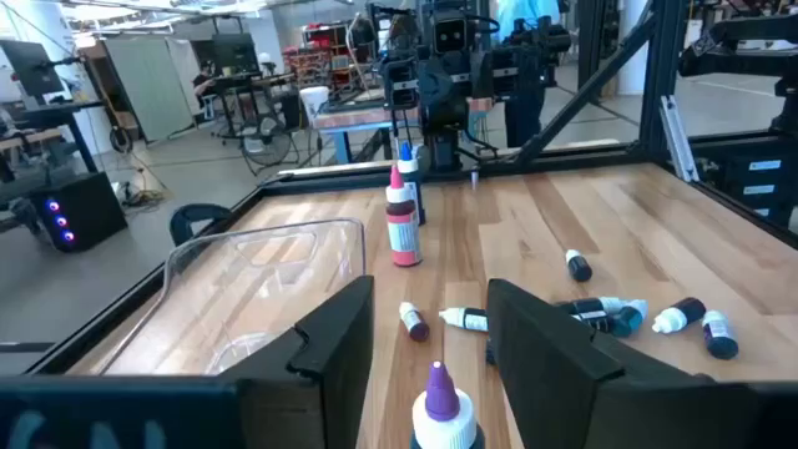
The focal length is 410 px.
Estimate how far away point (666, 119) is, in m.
0.682
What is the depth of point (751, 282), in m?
0.382
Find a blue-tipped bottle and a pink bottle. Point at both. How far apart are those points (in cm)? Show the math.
Blue-tipped bottle: at (408, 162), depth ≈ 55.6 cm
Pink bottle: at (400, 211), depth ≈ 48.2 cm
Difference across the image ≈ 7.1 cm
Depth difference = 55.6 - 48.2 = 7.4 cm
Straight-line distance = sqrt(difference across the image^2 + depth difference^2) = sqrt(7.1^2 + 7.4^2) = 10.3 cm
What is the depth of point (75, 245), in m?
3.102
